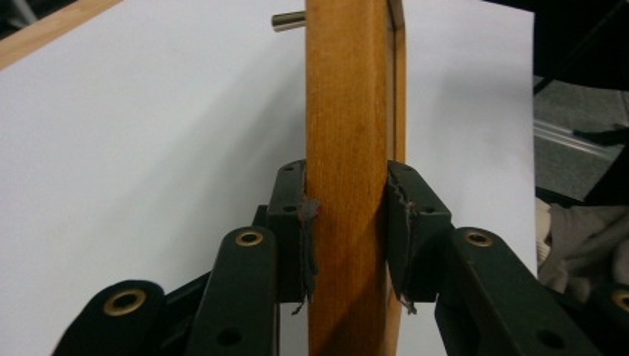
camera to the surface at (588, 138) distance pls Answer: The surface at (588, 138) sits about 125.0 centimetres away.
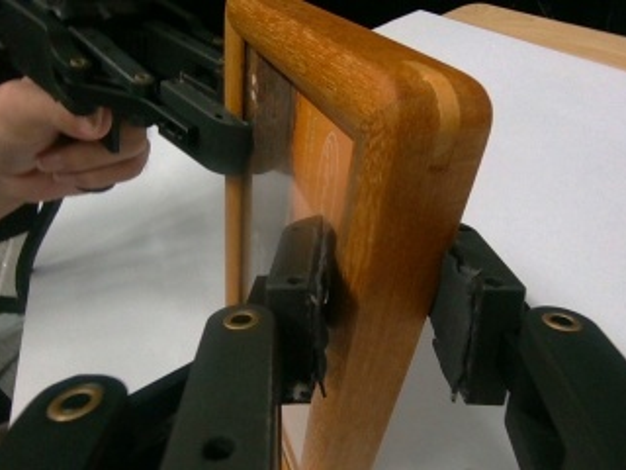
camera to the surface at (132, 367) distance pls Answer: The surface at (132, 367) sits about 25.6 centimetres away.
